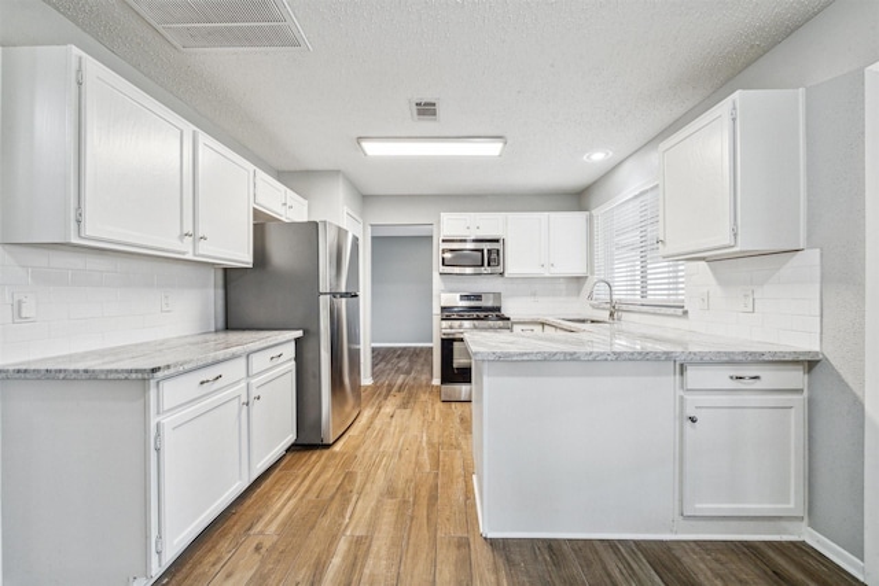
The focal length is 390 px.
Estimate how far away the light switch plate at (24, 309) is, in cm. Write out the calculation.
Edges: (23, 292), (23, 322)
Real size ≈ 11.9 cm
Size in the image = 322 − 292 = 30 px
Depth = focal length × real size ÷ size in the image = 390 × 11.9 ÷ 30 = 154.7 cm
